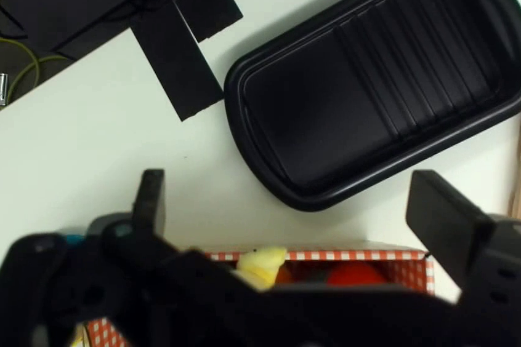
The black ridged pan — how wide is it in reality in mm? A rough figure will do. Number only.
152
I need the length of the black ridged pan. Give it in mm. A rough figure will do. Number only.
258
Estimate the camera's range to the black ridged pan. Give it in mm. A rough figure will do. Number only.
407
